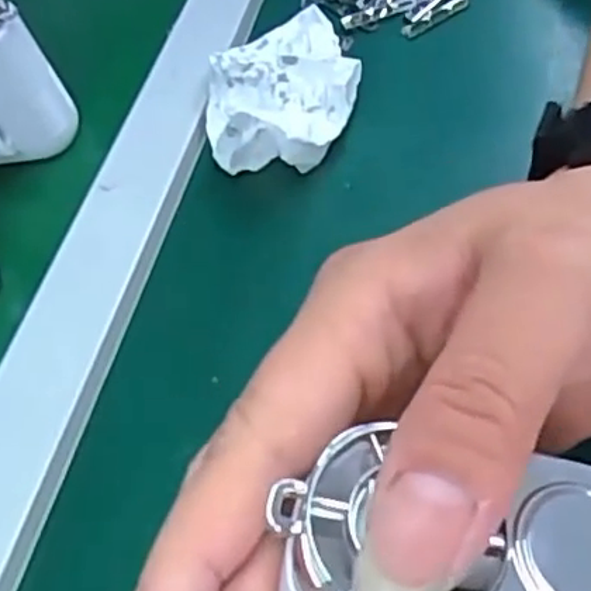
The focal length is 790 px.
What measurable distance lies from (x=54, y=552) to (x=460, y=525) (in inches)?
8.55

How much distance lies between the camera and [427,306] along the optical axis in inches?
6.31

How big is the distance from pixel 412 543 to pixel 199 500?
0.135ft

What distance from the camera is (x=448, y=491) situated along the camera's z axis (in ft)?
0.42

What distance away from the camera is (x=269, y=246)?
368 millimetres

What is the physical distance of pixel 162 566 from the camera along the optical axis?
0.479 feet

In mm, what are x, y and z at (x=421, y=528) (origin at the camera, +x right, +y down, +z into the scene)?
(20, 34, 126)

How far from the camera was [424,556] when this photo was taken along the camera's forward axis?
125mm

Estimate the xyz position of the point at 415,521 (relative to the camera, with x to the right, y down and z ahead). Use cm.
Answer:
(1.9, 3.4, 12.7)

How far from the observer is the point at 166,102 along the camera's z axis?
41.3cm

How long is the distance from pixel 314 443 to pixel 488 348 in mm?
39

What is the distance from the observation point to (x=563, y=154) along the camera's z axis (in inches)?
7.76

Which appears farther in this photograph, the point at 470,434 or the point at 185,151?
the point at 185,151

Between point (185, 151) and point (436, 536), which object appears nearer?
point (436, 536)

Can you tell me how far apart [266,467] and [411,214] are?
0.783 feet

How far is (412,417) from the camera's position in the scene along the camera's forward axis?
5.35 inches

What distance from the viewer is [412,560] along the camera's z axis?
12.4cm

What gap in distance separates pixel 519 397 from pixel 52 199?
35.6 centimetres

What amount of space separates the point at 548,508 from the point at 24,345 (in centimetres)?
26.4

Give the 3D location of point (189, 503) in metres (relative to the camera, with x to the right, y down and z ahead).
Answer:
(-0.017, 0.034, 0.149)
